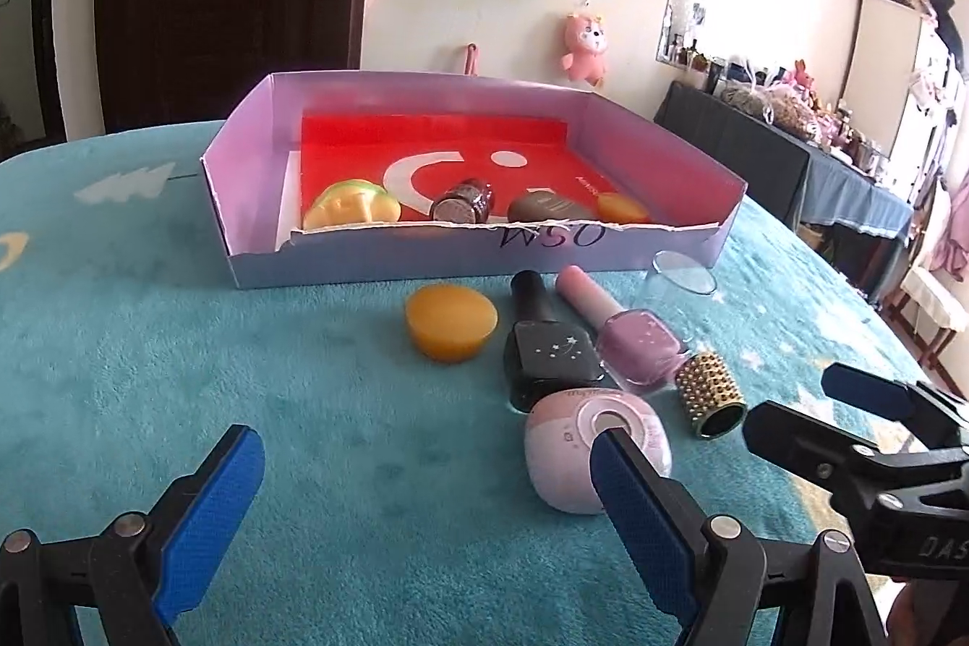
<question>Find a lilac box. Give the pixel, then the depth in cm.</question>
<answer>(472, 265), 21.8 cm</answer>
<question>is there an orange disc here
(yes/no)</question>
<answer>yes</answer>
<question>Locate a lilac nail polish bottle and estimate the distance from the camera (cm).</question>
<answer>(638, 348), 17.0 cm</answer>
